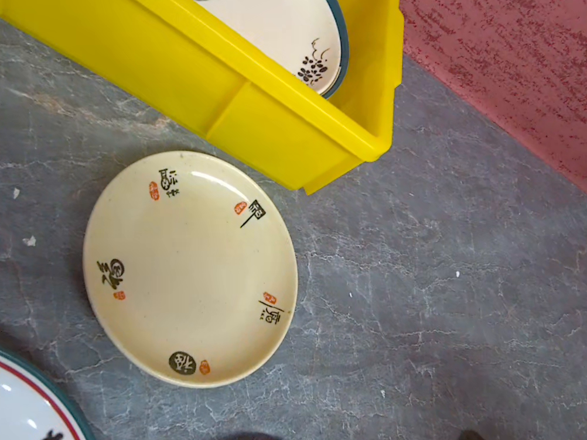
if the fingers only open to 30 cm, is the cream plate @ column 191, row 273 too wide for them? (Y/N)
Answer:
N
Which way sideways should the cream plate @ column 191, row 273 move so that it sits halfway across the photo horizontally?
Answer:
right
